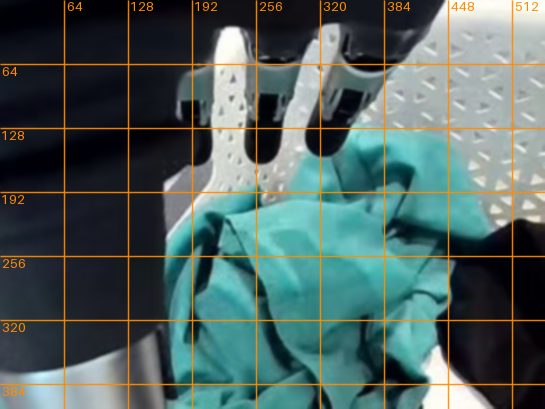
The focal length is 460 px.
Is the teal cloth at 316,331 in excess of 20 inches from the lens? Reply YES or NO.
NO

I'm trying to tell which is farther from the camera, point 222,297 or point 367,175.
point 367,175

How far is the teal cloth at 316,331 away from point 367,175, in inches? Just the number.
4.3

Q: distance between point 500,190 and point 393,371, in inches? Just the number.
4.9

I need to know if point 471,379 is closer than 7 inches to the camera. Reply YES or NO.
NO

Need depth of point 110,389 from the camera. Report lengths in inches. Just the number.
2.2

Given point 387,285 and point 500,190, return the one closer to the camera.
point 387,285

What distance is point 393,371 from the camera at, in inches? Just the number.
9.1

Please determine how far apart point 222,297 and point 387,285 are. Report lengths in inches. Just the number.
3.2

